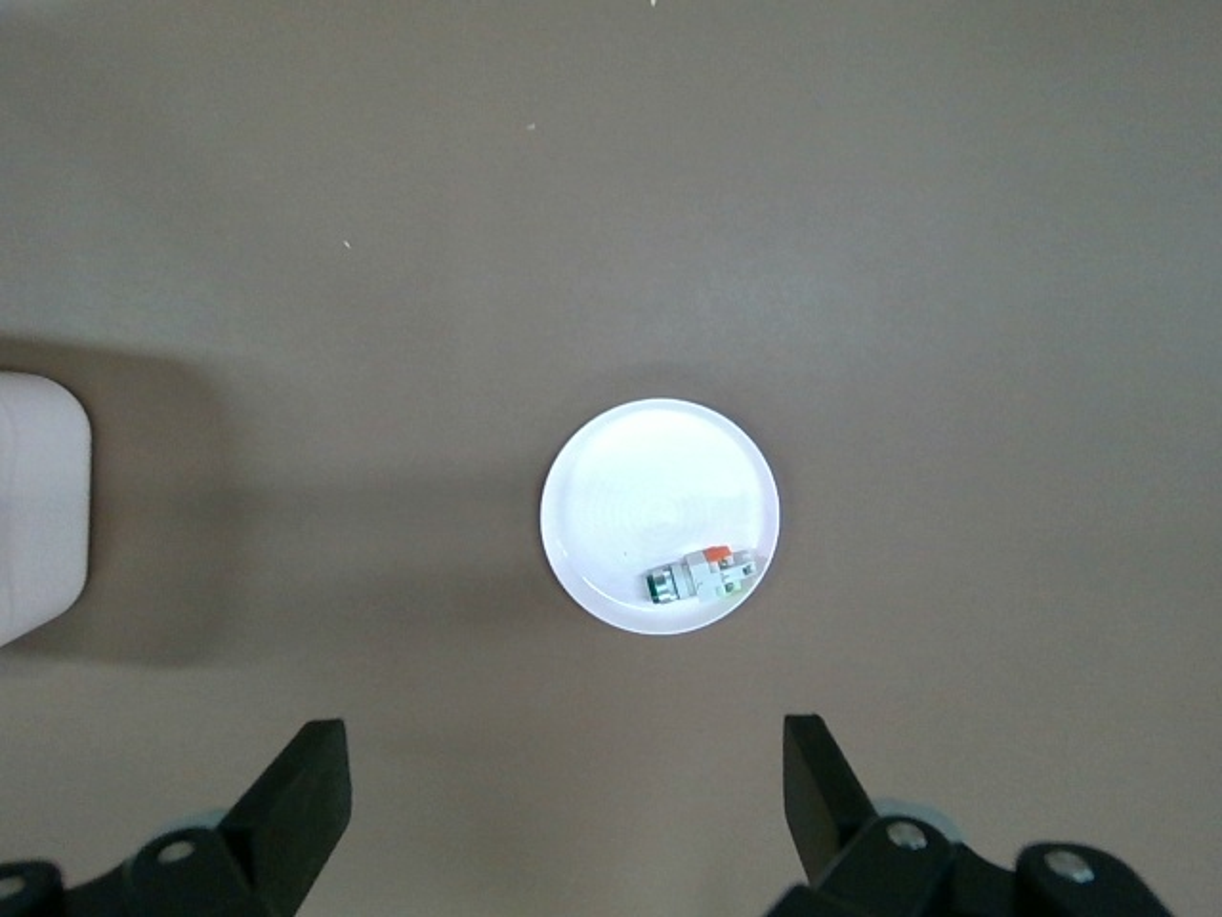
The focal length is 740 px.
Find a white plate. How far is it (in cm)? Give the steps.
Pixel: (611, 488)
Endpoints: (575, 432), (744, 601)
Size in pixels = sqrt((744 - 575)^2 + (601 - 432)^2) = 239 px
True size: about 18.4 cm
Depth = focal length * true size / size in pixels = 740 * 18.4 / 239 = 57.0 cm
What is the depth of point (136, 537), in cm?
59.3
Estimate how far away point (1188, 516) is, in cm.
58.4
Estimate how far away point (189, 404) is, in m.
0.581
